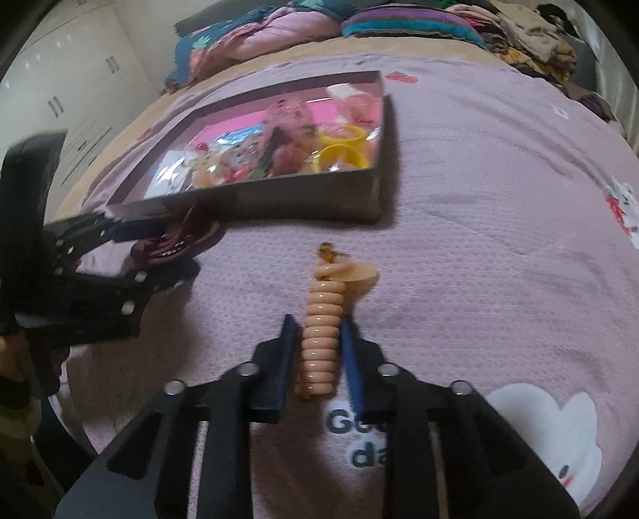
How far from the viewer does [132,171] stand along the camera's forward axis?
24.3cm

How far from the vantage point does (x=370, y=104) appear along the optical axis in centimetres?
18.2

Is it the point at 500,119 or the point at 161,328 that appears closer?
the point at 161,328

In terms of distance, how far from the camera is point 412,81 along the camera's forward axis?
0.264 meters

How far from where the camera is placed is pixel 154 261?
171 millimetres

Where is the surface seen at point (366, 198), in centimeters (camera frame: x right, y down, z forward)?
(2.8, -3.7, 13.6)

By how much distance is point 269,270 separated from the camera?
0.476ft

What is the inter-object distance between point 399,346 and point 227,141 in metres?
0.290

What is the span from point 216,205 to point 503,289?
19.1cm

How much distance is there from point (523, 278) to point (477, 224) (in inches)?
1.72

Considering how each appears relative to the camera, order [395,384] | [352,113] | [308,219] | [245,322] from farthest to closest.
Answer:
[352,113]
[308,219]
[245,322]
[395,384]

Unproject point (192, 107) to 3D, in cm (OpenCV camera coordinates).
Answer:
(-29.5, -36.6, 44.0)

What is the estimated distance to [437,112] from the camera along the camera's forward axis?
0.202m

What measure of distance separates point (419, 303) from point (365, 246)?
4.6 centimetres

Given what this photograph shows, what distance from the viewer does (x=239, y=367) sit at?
0.079 meters

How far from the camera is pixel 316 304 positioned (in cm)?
11.6

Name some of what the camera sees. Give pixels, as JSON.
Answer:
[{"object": "peach spiral hair tie", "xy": [322, 327]}]
